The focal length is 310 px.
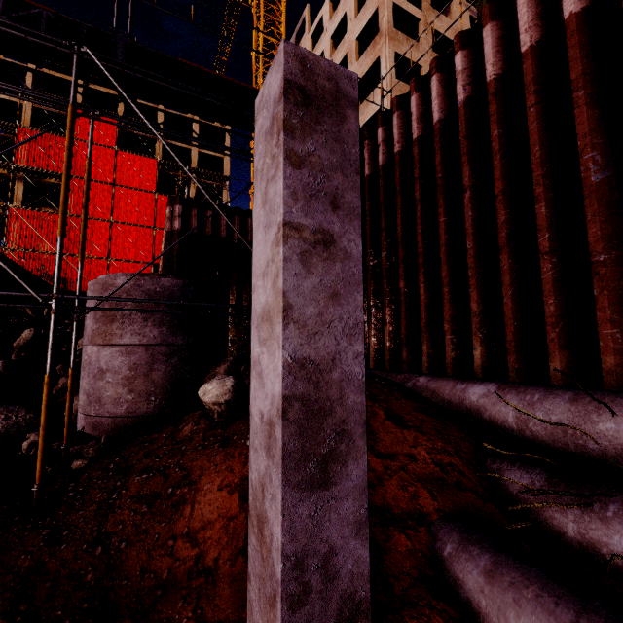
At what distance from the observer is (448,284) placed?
16.9ft

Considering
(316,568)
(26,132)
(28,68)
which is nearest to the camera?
(316,568)

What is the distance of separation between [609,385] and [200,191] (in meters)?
45.7

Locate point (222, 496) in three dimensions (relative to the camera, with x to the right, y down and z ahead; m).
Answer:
(-1.03, 2.15, 3.61)

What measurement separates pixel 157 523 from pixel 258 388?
277cm

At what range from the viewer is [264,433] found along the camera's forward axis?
200 centimetres

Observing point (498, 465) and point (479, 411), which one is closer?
point (498, 465)

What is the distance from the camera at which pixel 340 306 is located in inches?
80.0

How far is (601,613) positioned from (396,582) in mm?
1157

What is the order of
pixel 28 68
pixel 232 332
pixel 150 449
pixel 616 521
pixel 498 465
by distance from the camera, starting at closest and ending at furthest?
pixel 616 521
pixel 498 465
pixel 150 449
pixel 28 68
pixel 232 332

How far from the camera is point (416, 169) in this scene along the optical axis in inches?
233

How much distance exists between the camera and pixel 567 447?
3.07 m

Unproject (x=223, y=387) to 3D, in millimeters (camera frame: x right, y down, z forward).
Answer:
(-1409, 1222, 4980)

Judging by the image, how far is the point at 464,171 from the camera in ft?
16.3

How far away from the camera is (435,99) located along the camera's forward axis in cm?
557

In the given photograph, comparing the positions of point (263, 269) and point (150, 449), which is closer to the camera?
point (263, 269)

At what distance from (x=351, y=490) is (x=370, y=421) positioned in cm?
217

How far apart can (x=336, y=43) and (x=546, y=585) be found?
39.8 metres

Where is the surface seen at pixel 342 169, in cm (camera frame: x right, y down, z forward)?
(21, -98, 216)

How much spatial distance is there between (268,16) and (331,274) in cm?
4106

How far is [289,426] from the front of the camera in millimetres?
1790

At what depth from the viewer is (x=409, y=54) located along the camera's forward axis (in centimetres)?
2291

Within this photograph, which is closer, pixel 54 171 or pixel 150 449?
pixel 150 449
